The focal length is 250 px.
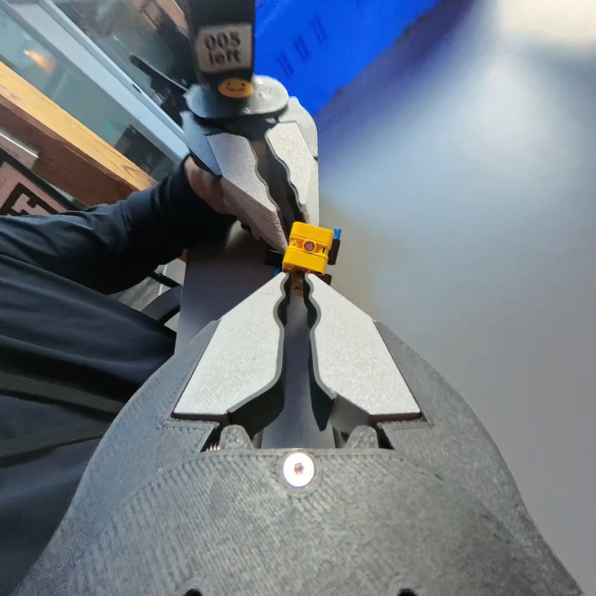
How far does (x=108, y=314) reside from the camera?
13.10 inches

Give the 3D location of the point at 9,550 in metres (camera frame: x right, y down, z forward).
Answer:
(-0.225, 0.197, 0.195)

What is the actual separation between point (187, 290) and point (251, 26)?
10.75 inches

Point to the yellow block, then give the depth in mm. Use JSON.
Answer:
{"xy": [308, 246], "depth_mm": 135}

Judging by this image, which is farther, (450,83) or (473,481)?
(450,83)

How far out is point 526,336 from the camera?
11.3cm

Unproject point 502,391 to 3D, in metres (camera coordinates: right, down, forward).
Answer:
(0.089, 0.041, 0.109)

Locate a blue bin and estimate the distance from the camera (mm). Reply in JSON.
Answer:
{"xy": [322, 42], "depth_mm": 279}

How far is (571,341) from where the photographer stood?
103 mm

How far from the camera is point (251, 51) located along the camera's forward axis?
183 millimetres

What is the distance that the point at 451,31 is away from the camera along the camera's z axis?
0.786 ft

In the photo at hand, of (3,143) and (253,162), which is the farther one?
(3,143)

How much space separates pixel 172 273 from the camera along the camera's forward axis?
223.5cm

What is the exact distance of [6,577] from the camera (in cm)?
18.8

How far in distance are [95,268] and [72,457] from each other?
0.767ft

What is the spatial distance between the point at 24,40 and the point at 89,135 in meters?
4.037

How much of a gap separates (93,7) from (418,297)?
6.150 m

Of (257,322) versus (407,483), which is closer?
(407,483)

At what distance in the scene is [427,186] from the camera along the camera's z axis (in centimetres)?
18.0
